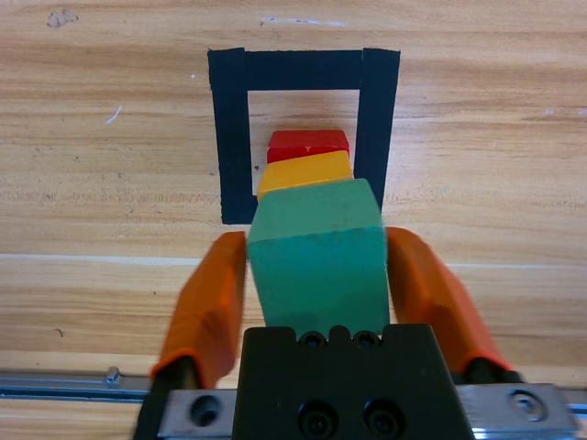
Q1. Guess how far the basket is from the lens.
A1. No basket in view.

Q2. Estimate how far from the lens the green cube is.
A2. 11.0 centimeters.

